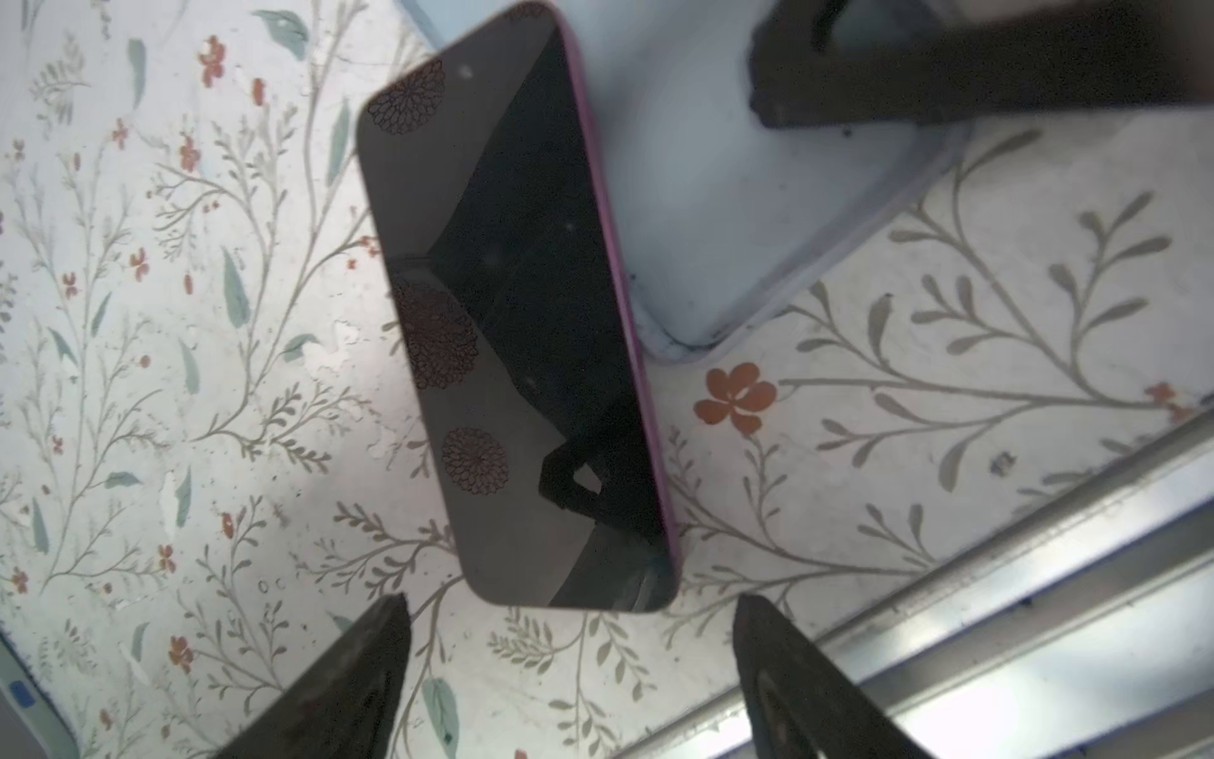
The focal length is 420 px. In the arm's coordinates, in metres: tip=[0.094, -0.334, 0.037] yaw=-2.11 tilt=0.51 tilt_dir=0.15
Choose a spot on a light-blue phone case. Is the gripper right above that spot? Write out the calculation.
Light-blue phone case: at (755, 217)
Going straight down, the gripper lands at: (608, 560)
Offset right in the picture ≈ 0.036 m
Offset up in the picture ≈ 0.086 m
Picture right, in the arm's axes = (cos(yaw), sin(yaw)) = (cos(-2.11), sin(-2.11)) = (-0.513, -0.858)
Picture up, in the arm's axes = (-sin(yaw), cos(yaw)) = (0.858, -0.513)
Move = offset right × picture right + offset up × picture up = 0.036 × (-0.513, -0.858) + 0.086 × (0.858, -0.513) = (0.055, -0.075) m
Goal = tip + move = (0.094, -0.334) + (0.055, -0.075) = (0.149, -0.409) m
Length of the move = √(0.055² + (-0.075)²) = 0.093 m
Lined up (within 0.02 m)? 0.093 ≥ 0.02, so no
